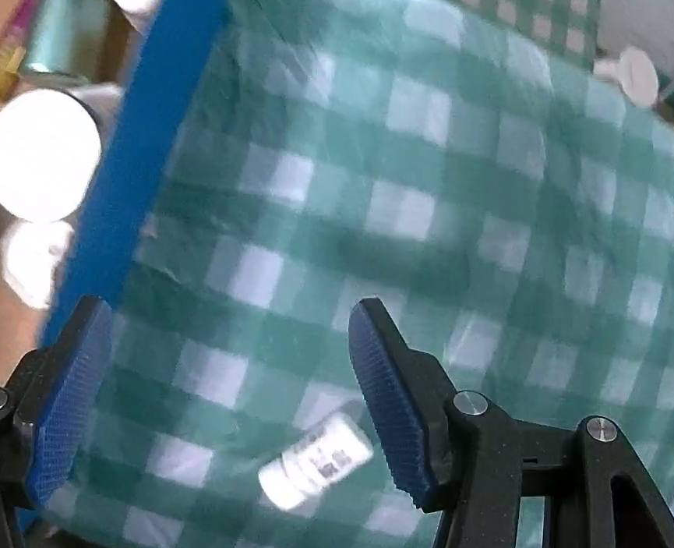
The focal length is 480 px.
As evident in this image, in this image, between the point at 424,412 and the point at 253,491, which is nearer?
the point at 424,412

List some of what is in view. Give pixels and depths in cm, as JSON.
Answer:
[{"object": "small white bottle", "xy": [316, 462], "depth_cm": 23.5}]

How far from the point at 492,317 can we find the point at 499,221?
0.055 metres

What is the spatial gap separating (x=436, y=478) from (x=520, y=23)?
703 mm

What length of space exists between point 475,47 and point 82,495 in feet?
1.177

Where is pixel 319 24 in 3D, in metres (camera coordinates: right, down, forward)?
(-0.006, -0.134, 0.237)

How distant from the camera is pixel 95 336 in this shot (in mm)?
100

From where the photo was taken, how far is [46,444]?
6.8cm

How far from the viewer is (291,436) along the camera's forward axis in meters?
0.262

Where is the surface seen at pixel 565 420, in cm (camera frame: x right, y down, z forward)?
(15.9, 10.4, 29.3)

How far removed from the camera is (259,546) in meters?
0.269

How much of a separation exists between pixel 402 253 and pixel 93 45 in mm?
192

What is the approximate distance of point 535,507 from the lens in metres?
0.300

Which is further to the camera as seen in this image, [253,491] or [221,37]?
[253,491]

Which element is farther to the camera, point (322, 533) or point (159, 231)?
point (322, 533)

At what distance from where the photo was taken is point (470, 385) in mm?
276

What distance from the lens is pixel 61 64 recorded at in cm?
18.1

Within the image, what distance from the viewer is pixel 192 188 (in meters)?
0.237
